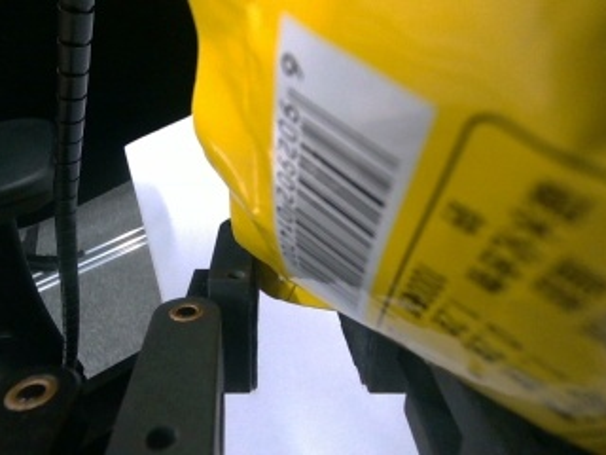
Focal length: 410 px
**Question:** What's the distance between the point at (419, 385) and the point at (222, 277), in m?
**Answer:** Estimated: 0.043 m.

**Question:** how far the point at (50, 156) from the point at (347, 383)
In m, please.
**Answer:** Just about 0.206 m.

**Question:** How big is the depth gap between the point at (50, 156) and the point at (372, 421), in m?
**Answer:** About 0.039 m further away.

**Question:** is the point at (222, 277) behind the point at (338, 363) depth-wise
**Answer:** Nope

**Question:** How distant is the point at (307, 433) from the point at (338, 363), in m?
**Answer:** Straight line: 0.036 m.

